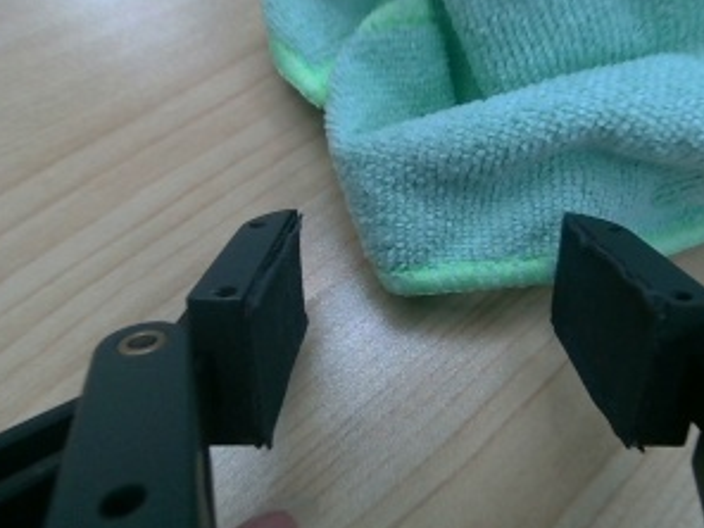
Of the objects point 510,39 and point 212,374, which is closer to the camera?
point 212,374

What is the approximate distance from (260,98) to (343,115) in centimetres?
4.5

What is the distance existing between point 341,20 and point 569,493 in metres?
0.12

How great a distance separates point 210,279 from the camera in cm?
7.8

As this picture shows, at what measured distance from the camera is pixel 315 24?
134 millimetres

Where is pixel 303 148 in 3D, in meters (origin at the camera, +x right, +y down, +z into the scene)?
(-0.013, -0.031, 0.141)

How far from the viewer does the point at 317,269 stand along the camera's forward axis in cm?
12.5

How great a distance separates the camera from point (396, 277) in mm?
109

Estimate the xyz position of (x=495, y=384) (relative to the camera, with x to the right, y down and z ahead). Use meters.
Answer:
(0.032, 0.026, 0.111)

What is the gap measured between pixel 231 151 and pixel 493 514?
10.8 centimetres

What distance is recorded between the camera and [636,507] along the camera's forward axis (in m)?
0.10

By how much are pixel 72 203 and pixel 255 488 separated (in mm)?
84

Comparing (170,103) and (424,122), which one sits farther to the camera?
(170,103)

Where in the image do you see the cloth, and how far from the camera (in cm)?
(629, 117), 9.5 cm

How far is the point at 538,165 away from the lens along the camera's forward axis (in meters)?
0.10

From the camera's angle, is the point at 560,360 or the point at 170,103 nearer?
the point at 560,360

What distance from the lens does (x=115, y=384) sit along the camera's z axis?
0.07 meters

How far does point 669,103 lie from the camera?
0.10 m
